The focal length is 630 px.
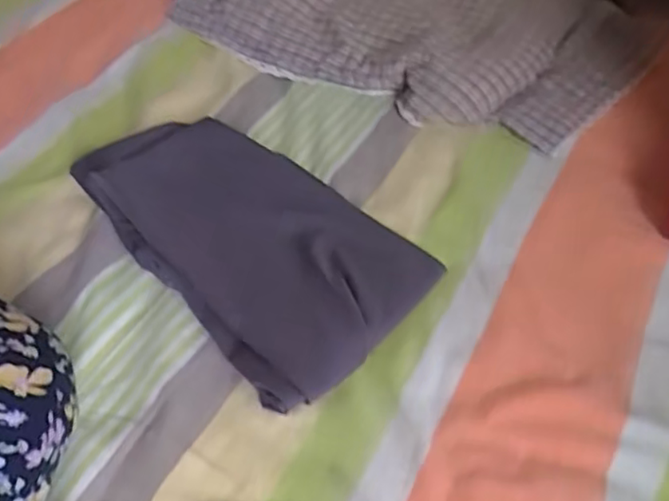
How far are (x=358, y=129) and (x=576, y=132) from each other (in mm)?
226

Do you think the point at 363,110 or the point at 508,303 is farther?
the point at 363,110

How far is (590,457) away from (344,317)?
19.1cm

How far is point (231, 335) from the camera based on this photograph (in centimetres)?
45.1

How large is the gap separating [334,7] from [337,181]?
10.11 inches

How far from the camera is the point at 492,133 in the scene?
0.635 m

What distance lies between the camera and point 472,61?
641 millimetres

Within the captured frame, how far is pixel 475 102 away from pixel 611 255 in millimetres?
202

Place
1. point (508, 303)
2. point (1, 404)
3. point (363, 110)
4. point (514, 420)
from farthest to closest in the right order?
point (363, 110) > point (508, 303) > point (514, 420) > point (1, 404)

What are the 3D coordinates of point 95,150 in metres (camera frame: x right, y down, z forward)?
(-0.212, -0.089, 0.556)

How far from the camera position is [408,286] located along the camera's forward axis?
1.611 ft

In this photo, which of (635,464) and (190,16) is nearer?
(635,464)

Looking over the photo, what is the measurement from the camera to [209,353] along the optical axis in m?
0.454

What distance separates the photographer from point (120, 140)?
1.903ft

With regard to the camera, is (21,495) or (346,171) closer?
(21,495)

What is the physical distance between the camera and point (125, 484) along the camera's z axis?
1.289ft

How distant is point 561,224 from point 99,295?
1.296 feet

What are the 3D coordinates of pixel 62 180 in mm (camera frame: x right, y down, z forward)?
(-237, -61, 546)

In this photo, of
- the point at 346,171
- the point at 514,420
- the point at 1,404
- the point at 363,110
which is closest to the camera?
the point at 1,404

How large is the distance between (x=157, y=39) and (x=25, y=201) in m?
0.256

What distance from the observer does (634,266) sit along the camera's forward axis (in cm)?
52.8

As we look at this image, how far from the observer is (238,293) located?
0.466 m

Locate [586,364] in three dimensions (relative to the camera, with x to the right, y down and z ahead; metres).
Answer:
(0.186, 0.084, 0.463)
